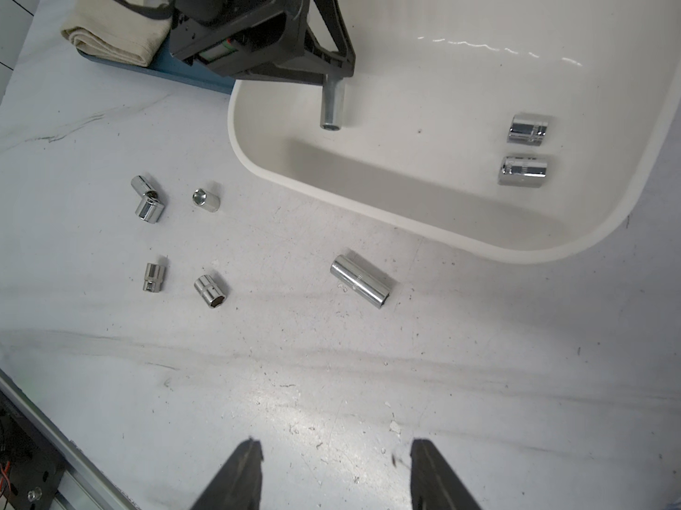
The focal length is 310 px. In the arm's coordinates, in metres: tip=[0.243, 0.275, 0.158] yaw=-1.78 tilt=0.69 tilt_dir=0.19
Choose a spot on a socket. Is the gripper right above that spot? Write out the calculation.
Socket: pixel (333, 104)
Where the gripper would land: (398, 385)
Error right in the picture ≈ -0.041 m
Error up in the picture ≈ 0.200 m
Picture right, in the arm's axes = (cos(yaw), sin(yaw)) = (cos(-1.78), sin(-1.78)) = (-0.208, -0.978)
Picture up, in the arm's axes = (-sin(yaw), cos(yaw)) = (0.978, -0.208)
Move = error right × picture right + error up × picture up = -0.041 × (-0.208, -0.978) + 0.200 × (0.978, -0.208) = (0.204, -0.002) m
Target = tip + move = (0.243, 0.275) + (0.204, -0.002) = (0.447, 0.273) m
Length of the move = √(0.204² + (-0.002)²) = 0.204 m
Lined up (within 0.02 m)? 0.204 ≥ 0.02, so no
